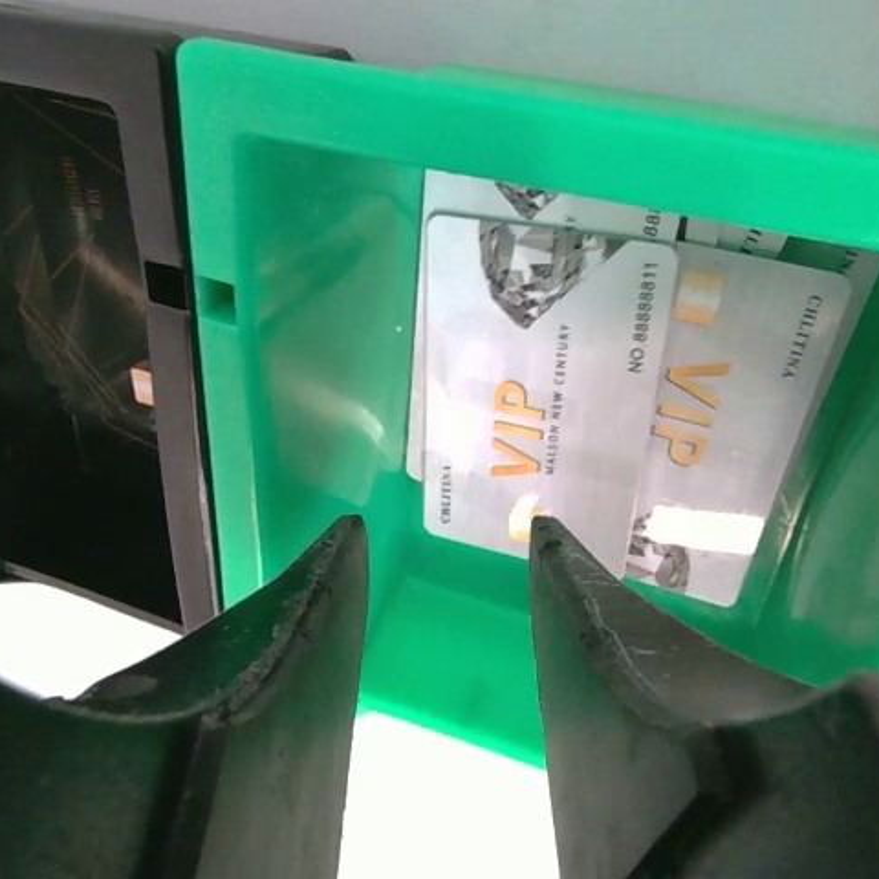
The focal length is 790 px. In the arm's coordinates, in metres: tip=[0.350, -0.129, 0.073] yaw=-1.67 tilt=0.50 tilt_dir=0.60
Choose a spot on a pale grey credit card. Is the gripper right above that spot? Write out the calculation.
Pale grey credit card: pixel (544, 297)
Where the gripper would land: (514, 423)
Error right in the image ≈ 0.007 m
Error up in the image ≈ 0.033 m
Image right, in the arm's axes = (cos(yaw), sin(yaw)) = (cos(-1.67), sin(-1.67)) = (-0.099, -0.995)
Image up, in the arm's axes = (-sin(yaw), cos(yaw)) = (0.995, -0.099)
Move = error right * image right + error up * image up = 0.007 * (-0.099, -0.995) + 0.033 * (0.995, -0.099) = (0.032, -0.010) m
New position = tip + move = (0.350, -0.129) + (0.032, -0.010) = (0.382, -0.139) m
Distance to move = sqrt(0.032^2 + (-0.010)^2) = 0.034 m
Lined up (within 0.02 m)? 0.034 >= 0.02, so no
